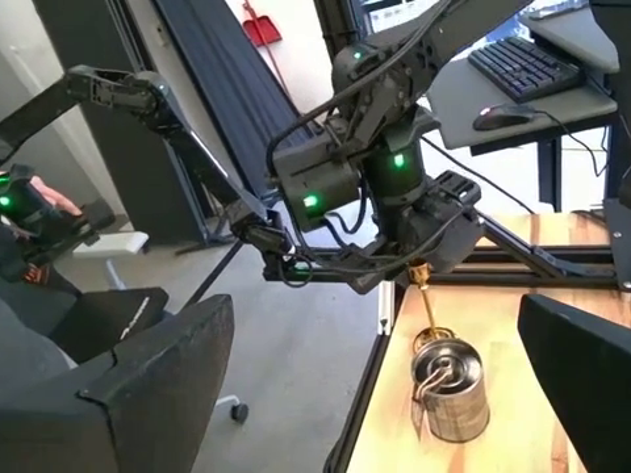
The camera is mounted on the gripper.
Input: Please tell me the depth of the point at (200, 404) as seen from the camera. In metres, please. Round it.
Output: 0.09
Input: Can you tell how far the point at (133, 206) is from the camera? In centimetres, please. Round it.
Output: 306
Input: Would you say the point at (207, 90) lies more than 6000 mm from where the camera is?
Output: Nope
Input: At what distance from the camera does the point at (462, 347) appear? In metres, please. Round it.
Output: 0.46
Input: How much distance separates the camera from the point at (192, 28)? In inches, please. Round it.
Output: 106
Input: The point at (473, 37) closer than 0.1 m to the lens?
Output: Nope
